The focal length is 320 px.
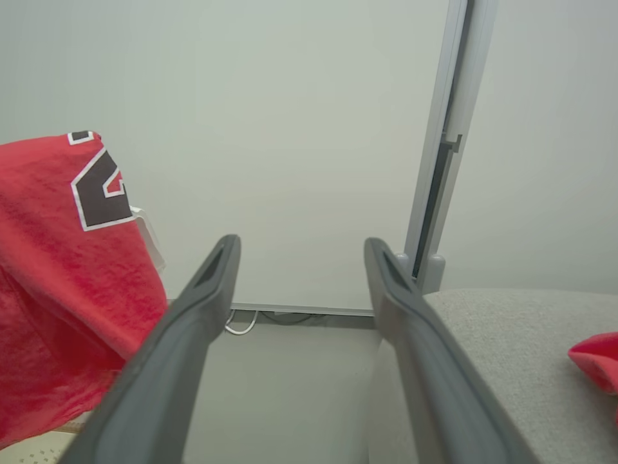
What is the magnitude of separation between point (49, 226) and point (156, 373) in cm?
16.6

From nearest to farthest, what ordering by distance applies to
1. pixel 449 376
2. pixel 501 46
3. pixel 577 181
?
pixel 449 376
pixel 501 46
pixel 577 181

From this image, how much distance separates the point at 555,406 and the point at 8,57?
3.096 feet

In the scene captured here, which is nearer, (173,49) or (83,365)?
(83,365)

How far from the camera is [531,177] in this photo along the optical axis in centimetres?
61.4

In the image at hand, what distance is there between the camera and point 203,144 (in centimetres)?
61.0

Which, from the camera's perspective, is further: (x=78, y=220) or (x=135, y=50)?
(x=135, y=50)

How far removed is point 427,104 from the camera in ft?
1.86

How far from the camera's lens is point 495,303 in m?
0.38

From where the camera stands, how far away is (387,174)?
0.63 meters

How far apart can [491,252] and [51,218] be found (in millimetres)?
758

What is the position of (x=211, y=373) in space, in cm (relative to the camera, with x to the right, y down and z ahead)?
(-21.4, 31.0, 68.3)

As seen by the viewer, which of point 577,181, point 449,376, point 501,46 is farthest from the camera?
point 577,181

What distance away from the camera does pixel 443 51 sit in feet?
1.73

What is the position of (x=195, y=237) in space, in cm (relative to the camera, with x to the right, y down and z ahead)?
(-25.5, 1.2, 70.0)

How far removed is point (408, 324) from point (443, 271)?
70.7 centimetres

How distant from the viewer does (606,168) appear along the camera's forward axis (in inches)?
23.48

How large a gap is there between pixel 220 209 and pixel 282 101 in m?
0.26

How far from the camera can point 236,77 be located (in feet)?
1.82

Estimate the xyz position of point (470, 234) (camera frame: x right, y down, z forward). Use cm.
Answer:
(34.6, 0.6, 67.6)

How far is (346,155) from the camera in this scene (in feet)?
2.00

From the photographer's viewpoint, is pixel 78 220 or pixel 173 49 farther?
pixel 173 49

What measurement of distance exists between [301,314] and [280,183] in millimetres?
398
